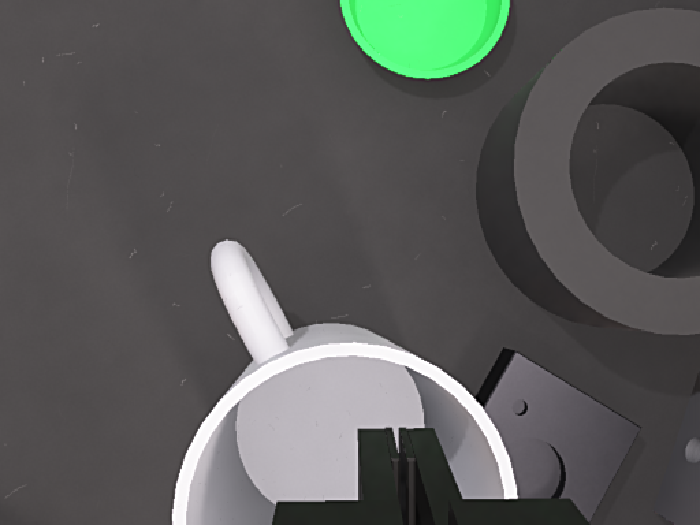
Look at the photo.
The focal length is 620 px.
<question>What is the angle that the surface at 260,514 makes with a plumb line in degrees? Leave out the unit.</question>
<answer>0</answer>
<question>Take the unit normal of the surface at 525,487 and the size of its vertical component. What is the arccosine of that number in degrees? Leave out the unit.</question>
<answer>0</answer>
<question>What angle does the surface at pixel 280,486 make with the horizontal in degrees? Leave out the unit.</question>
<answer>0</answer>
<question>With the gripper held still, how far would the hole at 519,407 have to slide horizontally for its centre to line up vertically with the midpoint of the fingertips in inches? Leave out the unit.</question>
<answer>2.6</answer>
